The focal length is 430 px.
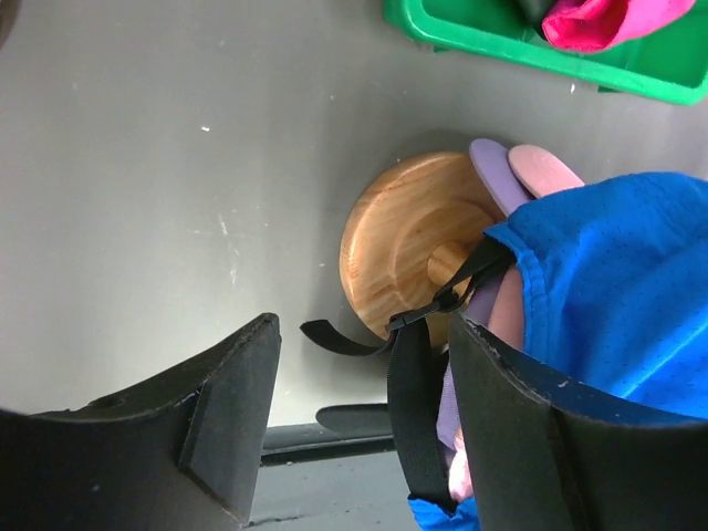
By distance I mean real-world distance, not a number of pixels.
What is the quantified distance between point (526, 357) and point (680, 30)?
1.144ft

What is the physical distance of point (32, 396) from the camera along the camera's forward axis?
0.280m

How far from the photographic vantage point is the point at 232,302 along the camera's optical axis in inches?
12.00

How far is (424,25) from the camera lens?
0.724 feet

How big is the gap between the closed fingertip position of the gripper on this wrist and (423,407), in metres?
0.044

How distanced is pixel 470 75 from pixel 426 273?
144 millimetres

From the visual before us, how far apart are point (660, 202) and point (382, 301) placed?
19.7 cm

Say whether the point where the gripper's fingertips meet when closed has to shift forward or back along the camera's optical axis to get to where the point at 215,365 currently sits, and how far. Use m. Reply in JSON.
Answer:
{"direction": "back", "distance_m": 0.054}

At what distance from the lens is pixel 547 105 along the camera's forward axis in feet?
1.094

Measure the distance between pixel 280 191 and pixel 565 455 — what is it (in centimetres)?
25.3

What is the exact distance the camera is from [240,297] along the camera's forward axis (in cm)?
30.5

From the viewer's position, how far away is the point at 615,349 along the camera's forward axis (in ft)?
0.413

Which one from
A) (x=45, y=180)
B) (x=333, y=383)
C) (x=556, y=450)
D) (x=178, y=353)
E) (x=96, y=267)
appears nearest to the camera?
(x=556, y=450)

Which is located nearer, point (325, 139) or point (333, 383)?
point (325, 139)

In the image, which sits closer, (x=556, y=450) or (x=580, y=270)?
(x=556, y=450)

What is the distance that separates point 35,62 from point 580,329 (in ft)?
0.925

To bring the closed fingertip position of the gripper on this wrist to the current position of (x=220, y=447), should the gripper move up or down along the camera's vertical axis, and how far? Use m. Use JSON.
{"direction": "down", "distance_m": 0.019}

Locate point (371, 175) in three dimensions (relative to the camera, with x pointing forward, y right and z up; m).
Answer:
(0.306, 0.008, 0.064)

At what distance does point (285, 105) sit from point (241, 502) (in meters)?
0.229

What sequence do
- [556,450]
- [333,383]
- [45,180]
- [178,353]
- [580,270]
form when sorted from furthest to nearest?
1. [333,383]
2. [178,353]
3. [45,180]
4. [580,270]
5. [556,450]

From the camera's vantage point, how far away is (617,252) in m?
0.143

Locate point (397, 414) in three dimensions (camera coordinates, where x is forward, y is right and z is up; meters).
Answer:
(0.171, 0.015, -0.059)

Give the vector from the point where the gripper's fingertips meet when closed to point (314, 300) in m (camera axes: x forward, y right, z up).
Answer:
(0.177, -0.035, -0.007)

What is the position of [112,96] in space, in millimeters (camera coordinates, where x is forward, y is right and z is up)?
(238, -138, 94)

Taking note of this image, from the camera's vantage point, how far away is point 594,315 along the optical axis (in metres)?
0.134

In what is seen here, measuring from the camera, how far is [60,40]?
22.2cm
